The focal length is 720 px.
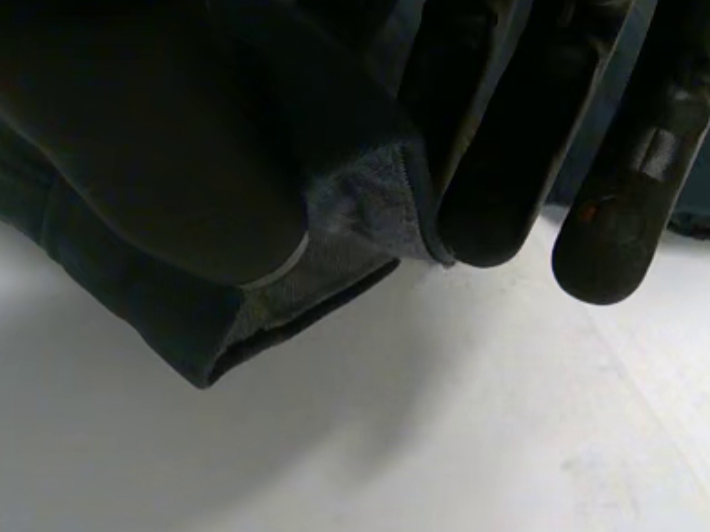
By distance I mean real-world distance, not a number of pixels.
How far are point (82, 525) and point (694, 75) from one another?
0.454 ft

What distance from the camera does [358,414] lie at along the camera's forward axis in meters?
0.184

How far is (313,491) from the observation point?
168mm

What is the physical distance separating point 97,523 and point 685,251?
0.253 m

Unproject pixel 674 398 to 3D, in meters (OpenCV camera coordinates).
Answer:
(0.114, 0.047, 0.250)

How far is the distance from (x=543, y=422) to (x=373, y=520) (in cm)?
6.9

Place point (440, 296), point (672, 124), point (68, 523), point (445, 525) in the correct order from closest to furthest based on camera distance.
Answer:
point (672, 124) → point (68, 523) → point (445, 525) → point (440, 296)

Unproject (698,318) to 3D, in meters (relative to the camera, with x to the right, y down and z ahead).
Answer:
(0.137, 0.021, 0.280)

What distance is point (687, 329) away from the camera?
0.272m

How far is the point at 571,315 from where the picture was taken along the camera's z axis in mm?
243

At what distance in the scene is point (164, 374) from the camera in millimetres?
164

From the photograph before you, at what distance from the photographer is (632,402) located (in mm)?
238

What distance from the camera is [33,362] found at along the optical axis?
152 millimetres

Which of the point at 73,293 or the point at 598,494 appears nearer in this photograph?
the point at 73,293

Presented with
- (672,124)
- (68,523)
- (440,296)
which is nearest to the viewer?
(672,124)

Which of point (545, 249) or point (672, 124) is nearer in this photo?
point (672, 124)

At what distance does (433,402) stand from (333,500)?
43 millimetres

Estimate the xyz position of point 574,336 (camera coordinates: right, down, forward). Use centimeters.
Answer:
(7.4, 2.4, 23.9)

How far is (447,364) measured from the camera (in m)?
0.206

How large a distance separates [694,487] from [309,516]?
14.3 cm

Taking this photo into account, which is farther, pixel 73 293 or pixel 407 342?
pixel 407 342

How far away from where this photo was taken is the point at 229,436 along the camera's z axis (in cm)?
16.4

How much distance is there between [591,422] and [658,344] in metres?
0.055
